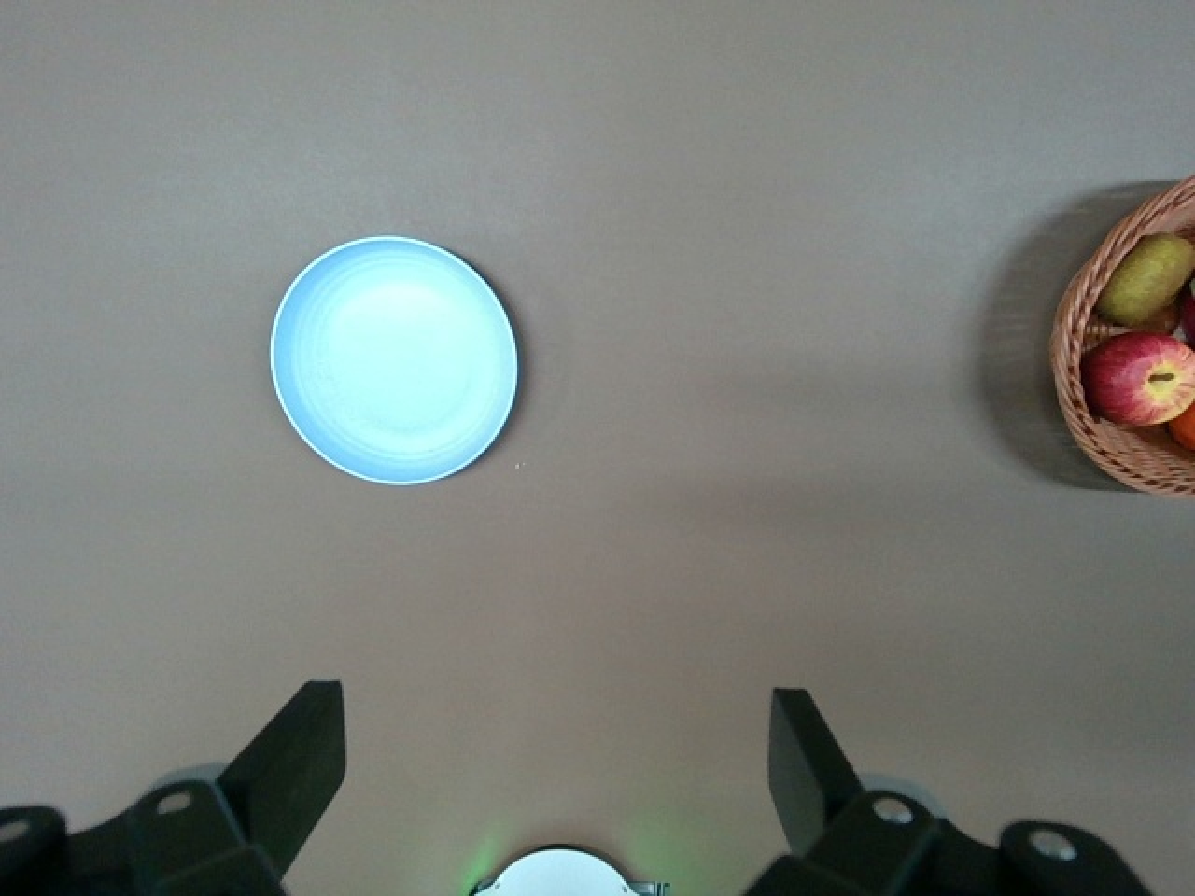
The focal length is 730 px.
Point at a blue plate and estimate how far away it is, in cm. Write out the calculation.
Position in the image: (396, 363)
Edge pixels: (393, 236), (393, 484)
Apparent size = 484 − 236 = 248 px
True size ≈ 19.9 cm
Depth = focal length × true size / apparent size = 730 × 19.9 / 248 = 58.6 cm
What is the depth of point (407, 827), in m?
0.708
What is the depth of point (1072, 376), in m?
0.536
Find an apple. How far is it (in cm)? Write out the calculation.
Position in the image: (1139, 379)
Edge pixels: (1138, 331), (1138, 426)
Apparent size = 426 − 331 = 95 px
True size ≈ 7.1 cm
Depth = focal length × true size / apparent size = 730 × 7.1 / 95 = 54.6 cm
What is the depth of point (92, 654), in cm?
66.7
